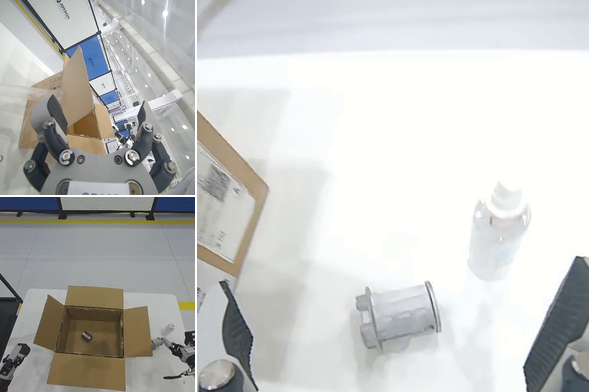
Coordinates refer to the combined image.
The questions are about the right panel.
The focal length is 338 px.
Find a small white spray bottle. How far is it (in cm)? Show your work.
Location: (496, 234)
Opposite edges: (471, 222), (522, 239)
Span in the image = √((522 − 471)² + (239 − 222)²) = 54 px
True span ≈ 3.6 cm
Distance from the camera = focal length × true span ÷ span in the image = 338 × 3.6 ÷ 54 = 22.5 cm
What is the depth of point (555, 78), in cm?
37.1
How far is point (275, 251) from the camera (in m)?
0.348
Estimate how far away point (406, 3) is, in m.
1.398
